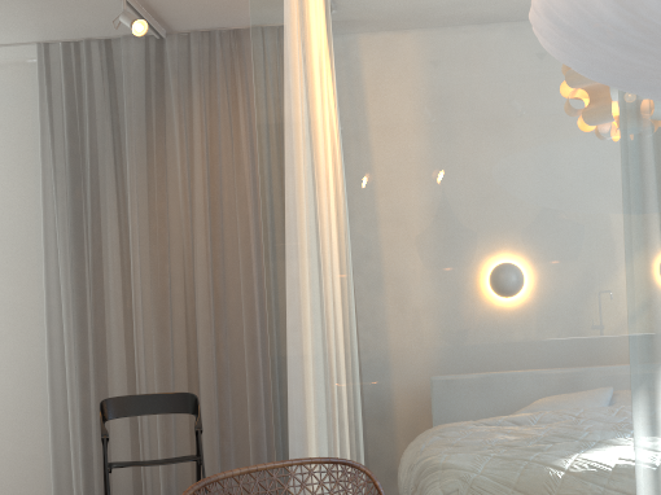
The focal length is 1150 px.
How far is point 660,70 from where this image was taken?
7.22 ft

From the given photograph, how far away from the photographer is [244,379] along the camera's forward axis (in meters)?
6.44

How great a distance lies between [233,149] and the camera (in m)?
6.52

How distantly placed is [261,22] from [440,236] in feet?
2.78

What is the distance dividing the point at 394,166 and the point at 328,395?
0.71 metres

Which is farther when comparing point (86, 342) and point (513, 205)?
point (86, 342)

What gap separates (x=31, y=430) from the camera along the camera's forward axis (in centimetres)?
688

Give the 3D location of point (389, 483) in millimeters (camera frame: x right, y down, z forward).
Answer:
(175, 703, 3374)

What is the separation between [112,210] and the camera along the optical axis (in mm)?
6574

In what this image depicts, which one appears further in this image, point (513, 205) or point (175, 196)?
point (175, 196)

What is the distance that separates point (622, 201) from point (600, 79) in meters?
1.00

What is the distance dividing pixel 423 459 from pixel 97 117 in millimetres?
3878

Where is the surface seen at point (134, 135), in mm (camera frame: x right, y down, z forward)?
(-1102, -629, 6566)

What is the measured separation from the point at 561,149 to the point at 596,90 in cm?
21

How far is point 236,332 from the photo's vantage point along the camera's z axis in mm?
6484

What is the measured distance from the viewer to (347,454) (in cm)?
340

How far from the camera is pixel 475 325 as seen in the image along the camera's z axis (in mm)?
3383

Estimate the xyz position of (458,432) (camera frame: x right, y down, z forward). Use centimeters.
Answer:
(38, 55, 336)

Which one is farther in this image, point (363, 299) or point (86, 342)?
point (86, 342)

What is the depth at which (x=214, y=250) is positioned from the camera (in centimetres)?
648

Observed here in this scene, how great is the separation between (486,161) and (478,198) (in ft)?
0.38
